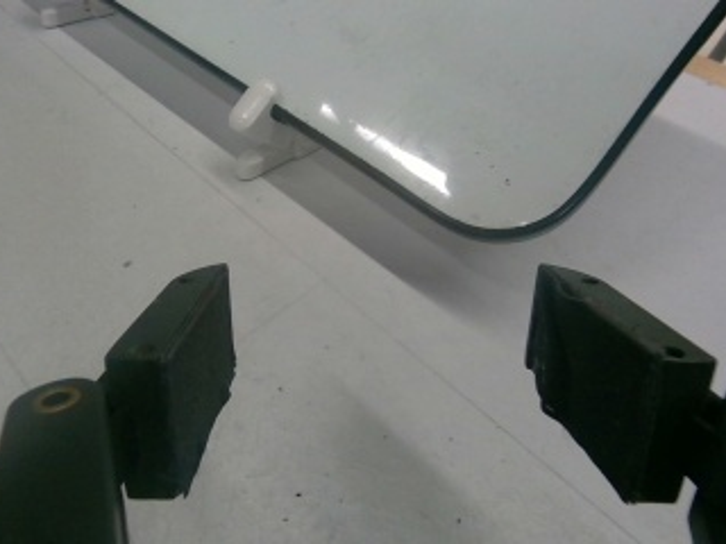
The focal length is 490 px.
### What distance separates the spot at (314, 184) from the camera? Reply in plain English.
Approximately 20.9 cm.

### Of the two, the spot at (679, 316) and the spot at (98, 96), which is closest to the camera? Reply in plain English.
The spot at (679, 316), it seems.

### What distance is the spot at (5, 341) from the camera at? Reply in plain English.
Approximately 14.5 cm.

### Can you tell how far the spot at (53, 100) is from the camera? Reply in plain English.
The depth is 22.3 cm.

### What is the Euclidean distance between the spot at (98, 96) and the spot at (314, 184)? Reply in plain English.
Roughly 11.9 cm.

